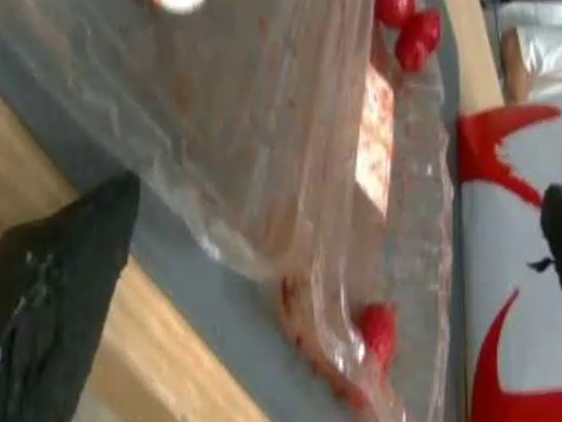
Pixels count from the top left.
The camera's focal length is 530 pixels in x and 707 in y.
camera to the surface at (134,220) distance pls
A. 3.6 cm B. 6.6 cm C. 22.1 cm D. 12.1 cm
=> D.
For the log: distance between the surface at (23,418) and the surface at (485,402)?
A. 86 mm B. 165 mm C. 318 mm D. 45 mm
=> C.
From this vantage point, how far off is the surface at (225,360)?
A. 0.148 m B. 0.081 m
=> A.
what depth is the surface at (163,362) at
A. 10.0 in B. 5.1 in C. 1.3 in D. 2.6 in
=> B.
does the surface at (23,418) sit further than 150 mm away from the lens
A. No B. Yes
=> A.
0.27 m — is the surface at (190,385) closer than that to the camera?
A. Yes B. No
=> A.
